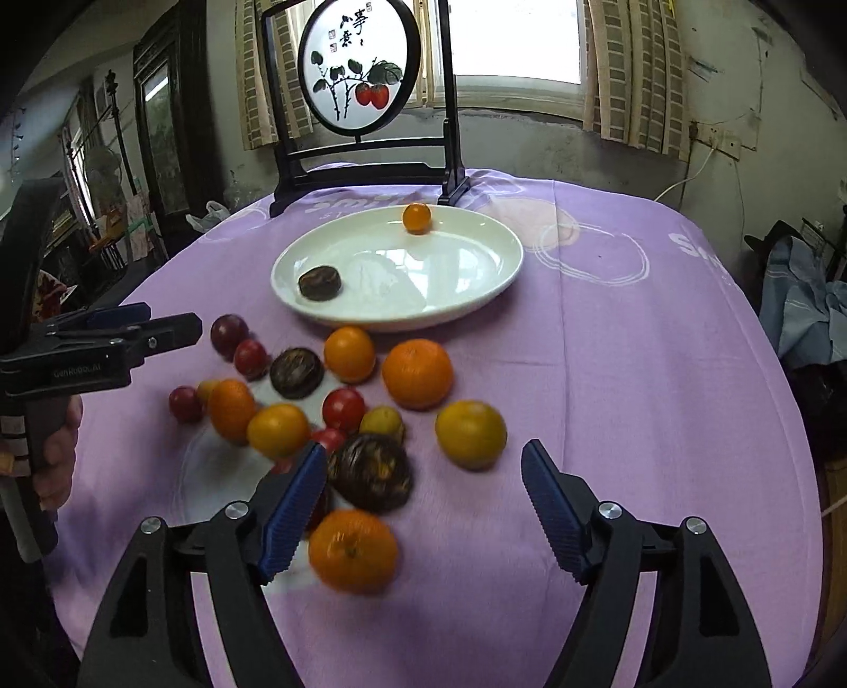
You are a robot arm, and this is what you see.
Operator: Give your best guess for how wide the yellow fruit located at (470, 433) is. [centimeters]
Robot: 3.9 cm wide.
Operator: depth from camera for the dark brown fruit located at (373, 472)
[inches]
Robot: Roughly 6.2 in.
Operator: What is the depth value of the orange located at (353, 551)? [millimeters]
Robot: I'd say 127 mm.
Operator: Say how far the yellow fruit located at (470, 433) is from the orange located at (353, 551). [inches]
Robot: Close to 3.3 in.
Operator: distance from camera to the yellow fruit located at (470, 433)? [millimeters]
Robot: I'd say 169 mm.
